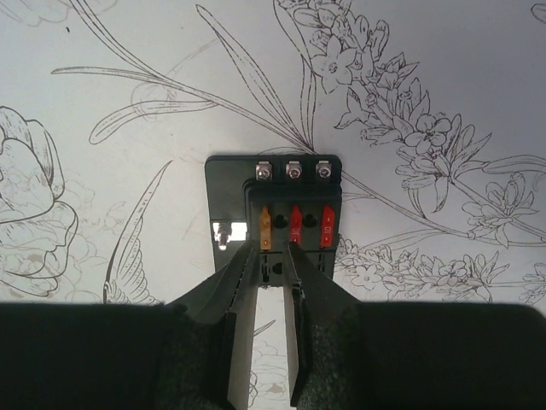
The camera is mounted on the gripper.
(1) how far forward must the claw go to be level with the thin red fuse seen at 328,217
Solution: Approx. 2.3 centimeters.
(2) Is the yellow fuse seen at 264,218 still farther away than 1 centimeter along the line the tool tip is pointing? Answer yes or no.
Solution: Yes
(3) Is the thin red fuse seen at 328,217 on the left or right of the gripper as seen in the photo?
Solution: For the thin red fuse seen at 328,217, it's right.
